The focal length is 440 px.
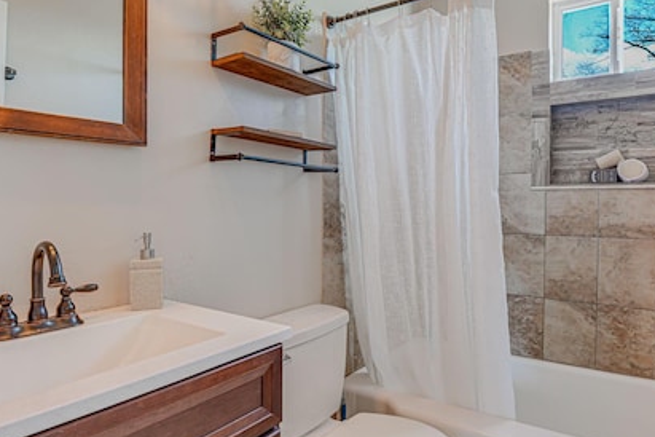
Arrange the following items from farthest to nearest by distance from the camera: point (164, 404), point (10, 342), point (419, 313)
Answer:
1. point (419, 313)
2. point (10, 342)
3. point (164, 404)

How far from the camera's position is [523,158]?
2239 millimetres

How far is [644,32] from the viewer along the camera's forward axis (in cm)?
205

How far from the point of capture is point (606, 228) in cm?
201

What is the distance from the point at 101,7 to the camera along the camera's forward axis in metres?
1.24

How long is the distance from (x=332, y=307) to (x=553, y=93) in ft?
5.17

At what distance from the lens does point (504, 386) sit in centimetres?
157

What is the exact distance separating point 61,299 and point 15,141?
0.38 metres

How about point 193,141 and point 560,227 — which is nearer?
point 193,141

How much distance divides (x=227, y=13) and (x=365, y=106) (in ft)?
2.02

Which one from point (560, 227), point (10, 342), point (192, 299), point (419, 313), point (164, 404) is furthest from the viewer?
point (560, 227)

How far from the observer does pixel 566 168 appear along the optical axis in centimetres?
221

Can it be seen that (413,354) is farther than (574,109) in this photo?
No

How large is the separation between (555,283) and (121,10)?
2.15 metres

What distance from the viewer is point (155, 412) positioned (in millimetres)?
794

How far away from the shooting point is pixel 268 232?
1.73 m

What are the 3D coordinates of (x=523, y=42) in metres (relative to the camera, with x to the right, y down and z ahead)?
(1.06, -0.95, 2.26)

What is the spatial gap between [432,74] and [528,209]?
3.33 ft

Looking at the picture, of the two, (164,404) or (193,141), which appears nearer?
(164,404)

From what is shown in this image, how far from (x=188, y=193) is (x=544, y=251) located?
175 cm

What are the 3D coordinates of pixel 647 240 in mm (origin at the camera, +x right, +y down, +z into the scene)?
(1495, 100, 1908)

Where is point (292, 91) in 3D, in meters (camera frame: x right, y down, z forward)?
(-0.13, -0.52, 1.81)

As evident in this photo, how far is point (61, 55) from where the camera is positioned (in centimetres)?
117
